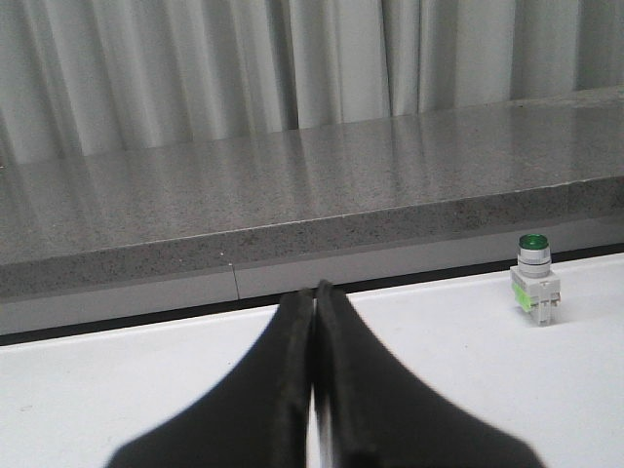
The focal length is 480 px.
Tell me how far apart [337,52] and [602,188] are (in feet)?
2.202

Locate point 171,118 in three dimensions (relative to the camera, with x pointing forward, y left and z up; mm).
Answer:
(1069, 316, 209)

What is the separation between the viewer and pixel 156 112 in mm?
1045

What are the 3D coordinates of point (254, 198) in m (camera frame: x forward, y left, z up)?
(0.612, 0.074, 0.018)

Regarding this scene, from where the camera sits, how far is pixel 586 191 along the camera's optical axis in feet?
1.709

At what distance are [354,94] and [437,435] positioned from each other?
105.8cm

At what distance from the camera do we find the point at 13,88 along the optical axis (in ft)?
3.322

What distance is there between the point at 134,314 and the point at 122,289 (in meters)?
0.034

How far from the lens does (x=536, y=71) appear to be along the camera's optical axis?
3.780 feet

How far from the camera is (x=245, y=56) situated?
1.047 metres

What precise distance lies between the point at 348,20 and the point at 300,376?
3.382 ft

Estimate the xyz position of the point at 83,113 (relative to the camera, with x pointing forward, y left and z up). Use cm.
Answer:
(103.8, 49.4, 21.3)

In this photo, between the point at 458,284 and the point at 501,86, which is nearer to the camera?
the point at 458,284

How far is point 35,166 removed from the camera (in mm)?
1046

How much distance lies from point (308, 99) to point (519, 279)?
72.8cm

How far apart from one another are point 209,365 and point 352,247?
7.53 inches

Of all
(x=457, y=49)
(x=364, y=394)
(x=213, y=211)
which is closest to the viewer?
(x=364, y=394)

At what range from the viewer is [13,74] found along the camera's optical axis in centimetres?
100.6

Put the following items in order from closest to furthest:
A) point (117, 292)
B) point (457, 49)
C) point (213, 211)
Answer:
point (117, 292) < point (213, 211) < point (457, 49)

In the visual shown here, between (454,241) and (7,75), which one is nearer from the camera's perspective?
(454,241)

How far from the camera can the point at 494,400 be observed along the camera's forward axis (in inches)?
14.43

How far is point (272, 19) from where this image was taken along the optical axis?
100.9 cm

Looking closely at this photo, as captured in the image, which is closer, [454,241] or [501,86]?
[454,241]
